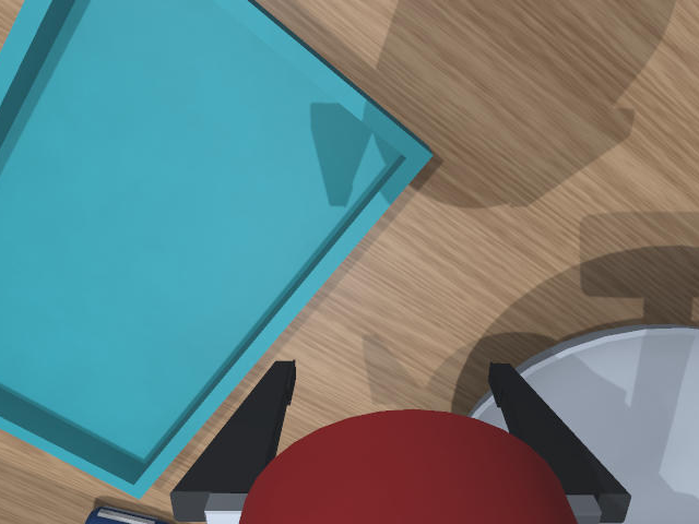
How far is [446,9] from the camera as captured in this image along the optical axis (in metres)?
0.205

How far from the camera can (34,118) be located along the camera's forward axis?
0.229m

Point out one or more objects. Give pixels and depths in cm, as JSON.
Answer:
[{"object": "tray", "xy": [141, 222], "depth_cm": 24.6}, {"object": "bowl", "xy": [688, 421], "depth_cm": 27.6}]

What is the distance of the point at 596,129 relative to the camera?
220mm

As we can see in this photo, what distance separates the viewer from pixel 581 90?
0.214m

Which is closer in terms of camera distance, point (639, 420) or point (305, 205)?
point (305, 205)

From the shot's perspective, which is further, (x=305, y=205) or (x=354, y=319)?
(x=354, y=319)

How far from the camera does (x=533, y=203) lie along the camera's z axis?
235mm

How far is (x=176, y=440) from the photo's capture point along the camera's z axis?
0.916 ft

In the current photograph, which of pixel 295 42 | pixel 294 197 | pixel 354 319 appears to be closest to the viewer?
pixel 295 42

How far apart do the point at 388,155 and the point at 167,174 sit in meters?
0.099

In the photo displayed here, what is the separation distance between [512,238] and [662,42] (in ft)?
0.331

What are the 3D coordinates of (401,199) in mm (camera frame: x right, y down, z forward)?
(24, -29, 238)

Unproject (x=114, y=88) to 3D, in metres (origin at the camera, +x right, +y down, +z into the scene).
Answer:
(-0.098, -0.072, 0.222)

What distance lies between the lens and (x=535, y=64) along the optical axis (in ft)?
0.692

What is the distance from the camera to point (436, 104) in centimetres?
22.0

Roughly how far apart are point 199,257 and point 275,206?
46 mm

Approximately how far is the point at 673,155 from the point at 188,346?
250 mm
